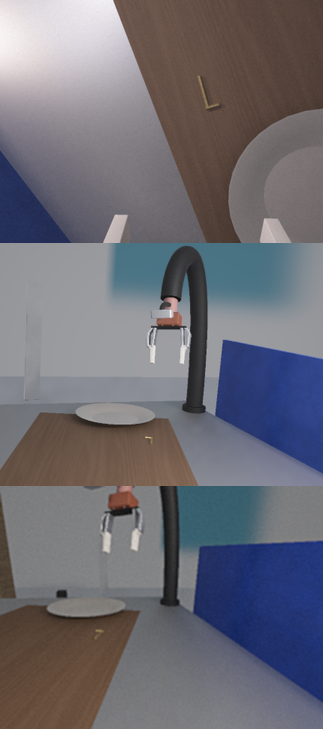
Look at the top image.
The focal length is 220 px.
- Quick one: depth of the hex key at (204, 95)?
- 33.7 cm.
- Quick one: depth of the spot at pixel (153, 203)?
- 37.4 cm.
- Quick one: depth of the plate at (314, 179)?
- 31.9 cm.
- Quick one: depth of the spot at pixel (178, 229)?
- 37.0 cm.
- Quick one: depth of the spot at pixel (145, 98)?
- 36.0 cm.
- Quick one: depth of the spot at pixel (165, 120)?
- 35.7 cm.
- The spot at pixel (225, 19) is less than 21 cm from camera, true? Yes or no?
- No.
